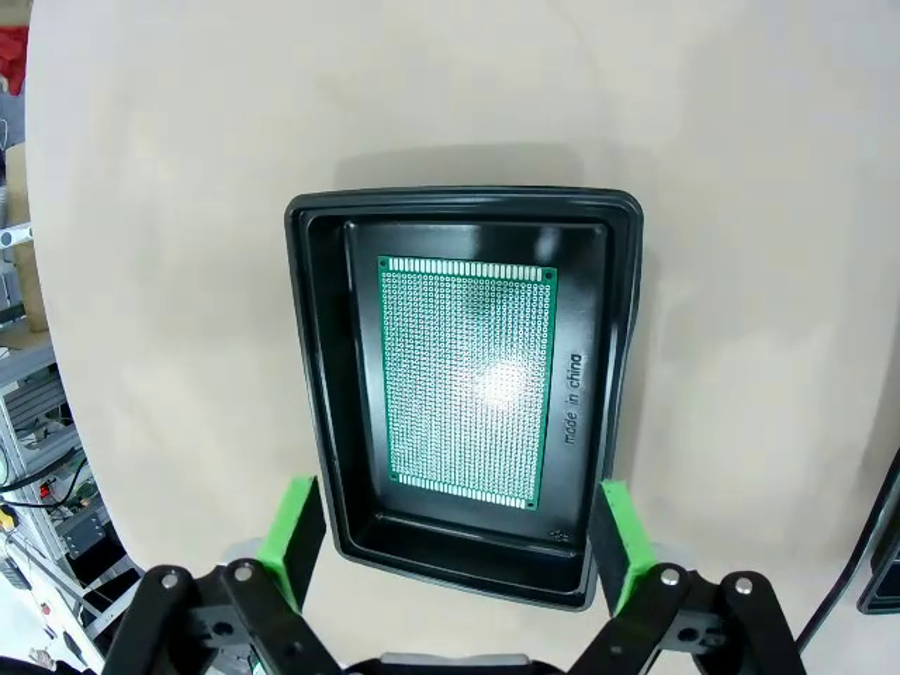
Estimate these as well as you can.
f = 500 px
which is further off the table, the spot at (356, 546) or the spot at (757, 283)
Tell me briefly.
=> The spot at (356, 546) is higher.
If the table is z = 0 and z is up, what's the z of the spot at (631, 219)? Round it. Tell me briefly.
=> It's 0.03 metres up.
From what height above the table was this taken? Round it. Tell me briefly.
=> The camera is at 0.20 metres.
